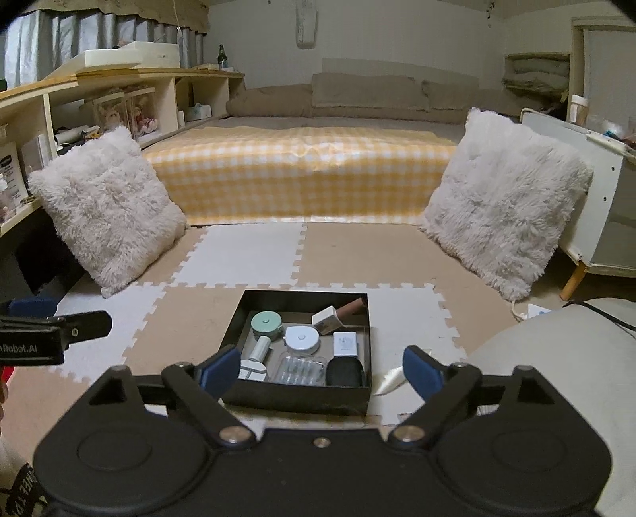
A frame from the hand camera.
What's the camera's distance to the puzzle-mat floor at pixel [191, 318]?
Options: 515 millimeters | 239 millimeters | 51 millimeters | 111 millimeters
515 millimeters

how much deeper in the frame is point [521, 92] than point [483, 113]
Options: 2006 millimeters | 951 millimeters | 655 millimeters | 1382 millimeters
951 millimeters

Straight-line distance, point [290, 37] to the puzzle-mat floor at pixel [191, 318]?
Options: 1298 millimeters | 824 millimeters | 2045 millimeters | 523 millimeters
2045 millimeters

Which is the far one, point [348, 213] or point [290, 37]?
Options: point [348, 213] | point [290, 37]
point [290, 37]

